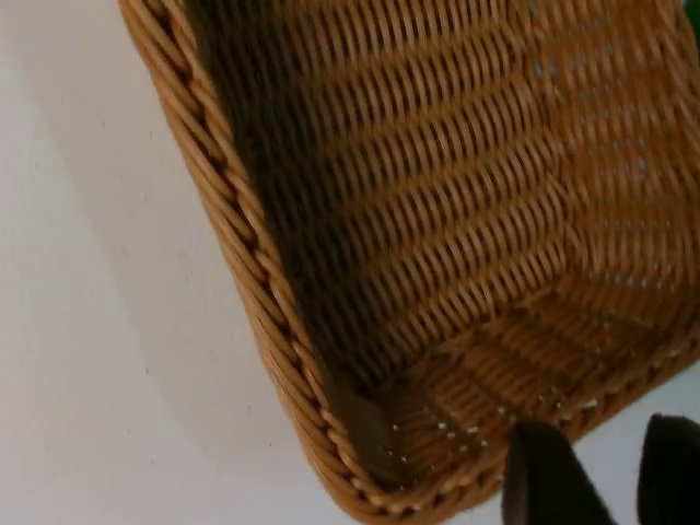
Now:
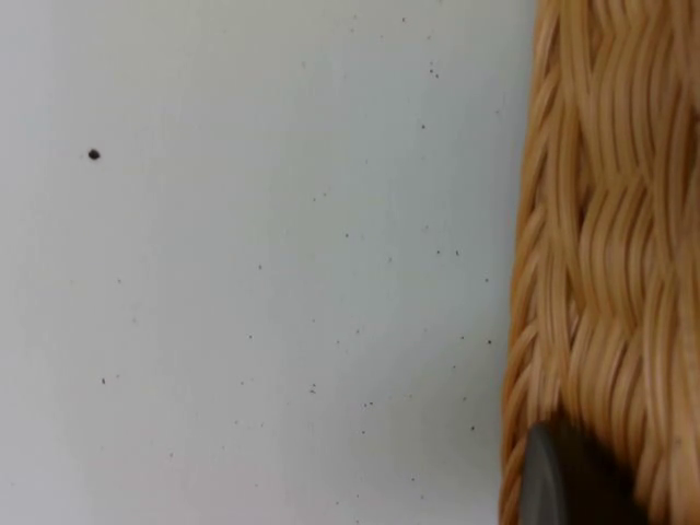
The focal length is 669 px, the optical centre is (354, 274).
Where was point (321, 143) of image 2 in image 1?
[52, 67]
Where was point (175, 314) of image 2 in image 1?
out of view
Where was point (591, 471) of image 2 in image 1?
on the gripper
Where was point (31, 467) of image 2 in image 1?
out of view
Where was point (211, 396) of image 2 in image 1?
[34, 275]
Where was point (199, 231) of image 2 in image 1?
out of view
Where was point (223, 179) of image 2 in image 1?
out of view
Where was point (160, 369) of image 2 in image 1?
out of view
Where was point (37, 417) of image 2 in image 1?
out of view
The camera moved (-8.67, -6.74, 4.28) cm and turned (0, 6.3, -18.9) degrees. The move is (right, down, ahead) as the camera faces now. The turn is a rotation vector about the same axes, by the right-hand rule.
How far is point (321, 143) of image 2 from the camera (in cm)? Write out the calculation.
In image 1: (52, 67)
Lens distortion: small
Without the rotation = (52, 67) rotated by (0, -6.3, 18.9) degrees = (50, -47)
Shift in x = 50 - 321 = -271 px
Pixels from centre = 50 - 354 = -304 px
Depth = (focal length * move right - pixels from centre * move ahead) / shift = (669 * (-8.67) - (-304) * 4.28) / (-271) = (-5800.23 - (-1301.12)) / (-271) = -4499.11 / (-271) = 16.6 cm
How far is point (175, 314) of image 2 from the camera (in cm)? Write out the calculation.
In image 1: out of view, so can't triangulate
Estimated depth ≈ 15.8 cm
